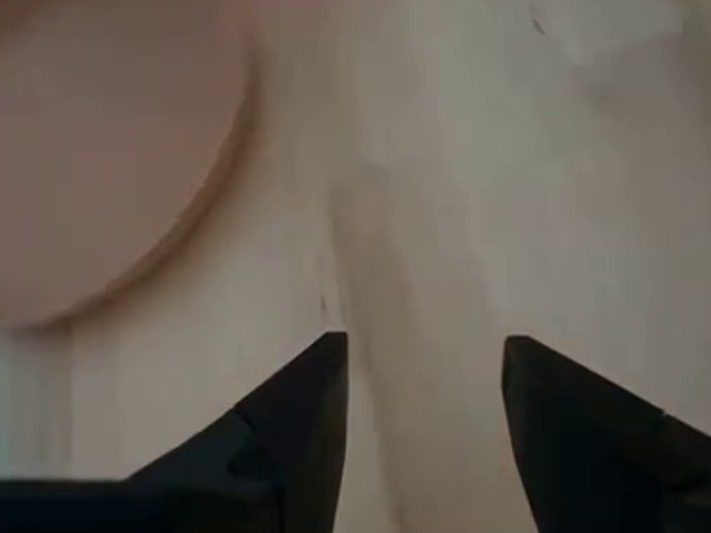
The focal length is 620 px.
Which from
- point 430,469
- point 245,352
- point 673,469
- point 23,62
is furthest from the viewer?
point 23,62

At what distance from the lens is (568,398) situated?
0.256 feet

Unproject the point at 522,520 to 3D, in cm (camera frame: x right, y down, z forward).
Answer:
(4.9, 7.4, 17.8)

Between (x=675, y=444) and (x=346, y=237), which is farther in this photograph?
(x=346, y=237)

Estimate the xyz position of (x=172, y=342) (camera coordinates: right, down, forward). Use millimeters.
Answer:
(-65, 27, 225)

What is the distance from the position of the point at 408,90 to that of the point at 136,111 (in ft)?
0.378

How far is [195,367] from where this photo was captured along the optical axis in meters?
0.220

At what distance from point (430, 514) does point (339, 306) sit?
7.2cm

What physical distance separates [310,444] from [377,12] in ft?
0.692

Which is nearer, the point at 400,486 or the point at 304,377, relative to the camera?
the point at 304,377

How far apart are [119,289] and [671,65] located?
0.213 metres

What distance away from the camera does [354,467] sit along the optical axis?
0.195 meters

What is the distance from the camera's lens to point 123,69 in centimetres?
27.0

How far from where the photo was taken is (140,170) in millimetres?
251

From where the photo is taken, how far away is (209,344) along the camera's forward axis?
0.221 m

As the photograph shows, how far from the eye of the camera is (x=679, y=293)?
183mm

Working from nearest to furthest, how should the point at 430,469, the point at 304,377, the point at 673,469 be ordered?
1. the point at 673,469
2. the point at 304,377
3. the point at 430,469

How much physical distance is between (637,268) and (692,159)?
0.041 meters

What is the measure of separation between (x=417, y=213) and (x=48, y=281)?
0.148 metres

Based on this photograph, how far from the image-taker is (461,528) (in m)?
0.182

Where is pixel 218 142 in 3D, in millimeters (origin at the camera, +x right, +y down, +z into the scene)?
(-53, -49, 245)

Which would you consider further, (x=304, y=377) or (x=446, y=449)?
(x=446, y=449)

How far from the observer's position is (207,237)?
0.234 metres
